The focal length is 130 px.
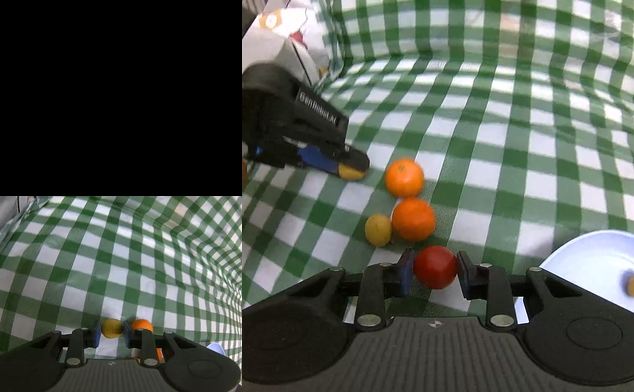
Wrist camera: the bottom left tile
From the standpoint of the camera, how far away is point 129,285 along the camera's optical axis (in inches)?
8.97

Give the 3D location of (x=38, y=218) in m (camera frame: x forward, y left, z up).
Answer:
(0.195, 0.164, 0.155)

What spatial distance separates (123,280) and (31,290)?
14.9 cm

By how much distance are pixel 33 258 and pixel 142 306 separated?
0.20 metres

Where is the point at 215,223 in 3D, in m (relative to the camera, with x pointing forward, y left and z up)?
(0.283, -0.295, 0.213)

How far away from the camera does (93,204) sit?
0.26 m

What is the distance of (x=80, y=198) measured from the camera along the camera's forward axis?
250 millimetres

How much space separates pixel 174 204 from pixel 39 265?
336mm

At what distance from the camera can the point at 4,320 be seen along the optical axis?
124mm

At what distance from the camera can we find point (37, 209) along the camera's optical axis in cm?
19.5

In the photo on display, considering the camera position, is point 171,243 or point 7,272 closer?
point 7,272

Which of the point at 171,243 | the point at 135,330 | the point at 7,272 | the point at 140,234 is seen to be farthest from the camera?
the point at 171,243

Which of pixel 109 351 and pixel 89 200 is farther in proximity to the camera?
pixel 89 200

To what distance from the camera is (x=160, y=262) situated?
28.2 cm

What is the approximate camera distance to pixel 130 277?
0.23m

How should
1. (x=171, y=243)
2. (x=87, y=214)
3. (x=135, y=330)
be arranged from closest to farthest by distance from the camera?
(x=135, y=330) < (x=87, y=214) < (x=171, y=243)

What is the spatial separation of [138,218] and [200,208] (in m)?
0.18

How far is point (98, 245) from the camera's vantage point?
0.747 feet

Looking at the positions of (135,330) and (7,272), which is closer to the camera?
(135,330)

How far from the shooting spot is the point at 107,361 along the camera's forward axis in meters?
0.06

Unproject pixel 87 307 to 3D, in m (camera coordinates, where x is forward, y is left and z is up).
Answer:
(0.185, 0.049, -0.019)

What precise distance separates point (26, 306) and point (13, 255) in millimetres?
91

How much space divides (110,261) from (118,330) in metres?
0.13
